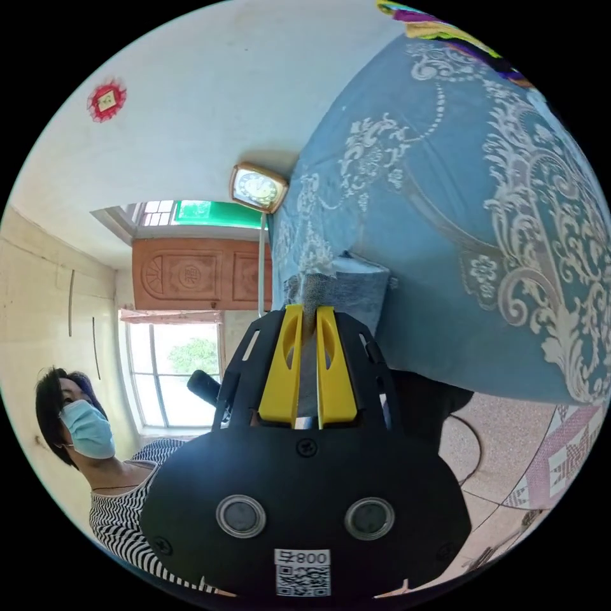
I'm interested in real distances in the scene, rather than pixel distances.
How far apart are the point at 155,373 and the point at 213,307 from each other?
7.640 feet

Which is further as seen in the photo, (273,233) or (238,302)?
(238,302)

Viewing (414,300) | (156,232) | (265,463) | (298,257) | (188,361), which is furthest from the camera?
(188,361)

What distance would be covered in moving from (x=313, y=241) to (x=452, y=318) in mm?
633

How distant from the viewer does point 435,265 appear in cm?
27.5

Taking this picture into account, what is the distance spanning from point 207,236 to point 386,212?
2.588 meters

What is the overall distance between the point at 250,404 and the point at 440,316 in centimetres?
33.7

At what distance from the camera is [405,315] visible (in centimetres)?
34.5

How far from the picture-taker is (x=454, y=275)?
24.0cm

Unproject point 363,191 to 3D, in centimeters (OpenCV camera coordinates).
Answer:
(17.3, -34.2, 44.1)

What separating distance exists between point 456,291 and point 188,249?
2782 millimetres

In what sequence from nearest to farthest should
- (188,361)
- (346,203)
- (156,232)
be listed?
1. (346,203)
2. (156,232)
3. (188,361)

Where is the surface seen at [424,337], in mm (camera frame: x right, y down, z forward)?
(232, 53, 299)

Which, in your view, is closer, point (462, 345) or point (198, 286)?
point (462, 345)

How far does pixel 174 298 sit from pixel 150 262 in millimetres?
646

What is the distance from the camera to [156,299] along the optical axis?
206.4 centimetres

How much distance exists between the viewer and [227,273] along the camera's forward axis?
7.873ft

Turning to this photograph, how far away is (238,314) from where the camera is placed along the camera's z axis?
132.57 inches

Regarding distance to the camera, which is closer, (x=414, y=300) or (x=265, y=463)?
(x=265, y=463)

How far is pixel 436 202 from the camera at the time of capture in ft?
0.825

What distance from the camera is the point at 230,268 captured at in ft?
7.865

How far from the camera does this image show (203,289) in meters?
2.320

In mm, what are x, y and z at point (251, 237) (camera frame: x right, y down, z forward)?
(-795, -1089, 2504)
